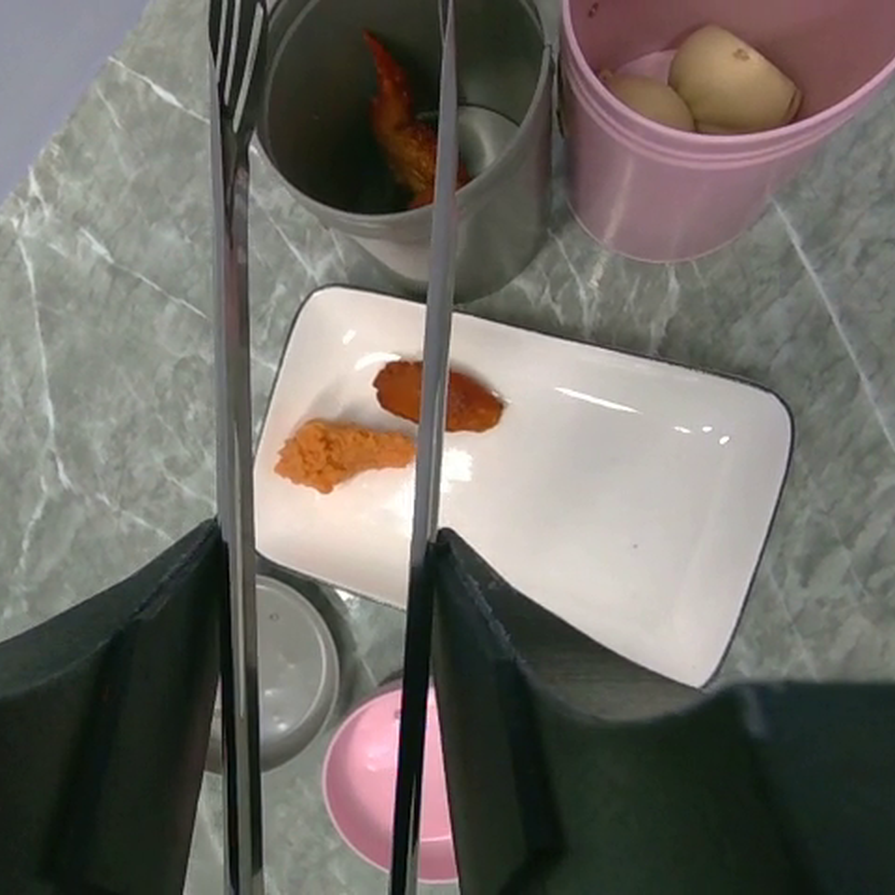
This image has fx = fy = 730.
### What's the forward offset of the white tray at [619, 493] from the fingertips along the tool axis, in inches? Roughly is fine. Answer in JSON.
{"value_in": 5}

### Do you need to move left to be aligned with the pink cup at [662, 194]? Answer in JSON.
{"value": false}

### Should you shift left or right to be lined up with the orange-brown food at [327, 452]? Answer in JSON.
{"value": "left"}

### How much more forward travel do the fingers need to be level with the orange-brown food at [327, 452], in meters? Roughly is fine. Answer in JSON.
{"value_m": 0.16}

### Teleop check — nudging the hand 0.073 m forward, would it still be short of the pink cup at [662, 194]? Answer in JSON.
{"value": true}

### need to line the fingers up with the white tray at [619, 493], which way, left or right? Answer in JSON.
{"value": "right"}

